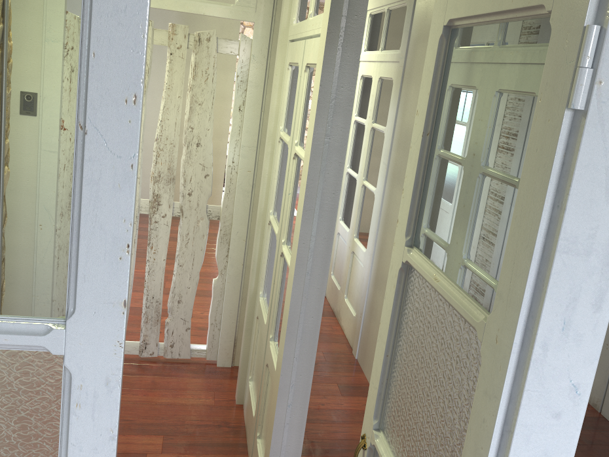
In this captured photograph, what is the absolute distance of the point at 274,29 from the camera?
3311mm

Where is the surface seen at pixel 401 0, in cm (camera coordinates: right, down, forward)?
(65, -153, 383)

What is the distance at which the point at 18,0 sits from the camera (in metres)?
0.59

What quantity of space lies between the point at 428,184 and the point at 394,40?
6260 millimetres

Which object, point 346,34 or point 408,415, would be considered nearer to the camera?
point 408,415

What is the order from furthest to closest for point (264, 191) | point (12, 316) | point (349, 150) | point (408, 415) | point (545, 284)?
point (349, 150)
point (264, 191)
point (408, 415)
point (545, 284)
point (12, 316)

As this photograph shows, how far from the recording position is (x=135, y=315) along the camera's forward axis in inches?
172

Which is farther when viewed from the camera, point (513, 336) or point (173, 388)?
point (173, 388)

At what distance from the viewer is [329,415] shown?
11.4 ft

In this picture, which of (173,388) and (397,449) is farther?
(173,388)

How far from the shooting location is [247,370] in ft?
11.1

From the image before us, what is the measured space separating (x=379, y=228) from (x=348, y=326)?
37.5 inches

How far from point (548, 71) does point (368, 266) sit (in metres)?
3.35

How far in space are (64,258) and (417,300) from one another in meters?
0.72

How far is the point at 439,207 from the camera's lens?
1.11 meters

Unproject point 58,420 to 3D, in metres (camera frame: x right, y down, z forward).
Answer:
(-0.30, 0.24, 0.73)

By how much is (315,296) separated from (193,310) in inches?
109

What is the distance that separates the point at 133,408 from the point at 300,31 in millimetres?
2226

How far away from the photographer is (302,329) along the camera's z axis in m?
2.06

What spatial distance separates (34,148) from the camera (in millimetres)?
632

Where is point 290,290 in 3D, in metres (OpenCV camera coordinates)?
(-0.05, 0.21, 2.03)

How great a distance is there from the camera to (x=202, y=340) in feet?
13.6

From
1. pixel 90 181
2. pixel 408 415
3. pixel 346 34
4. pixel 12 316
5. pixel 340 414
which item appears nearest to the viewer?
pixel 90 181
